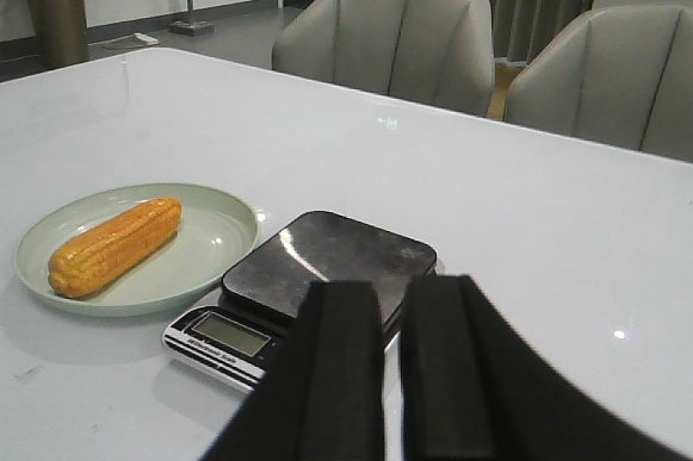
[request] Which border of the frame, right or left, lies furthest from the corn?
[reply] right
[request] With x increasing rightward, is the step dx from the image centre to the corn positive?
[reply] no
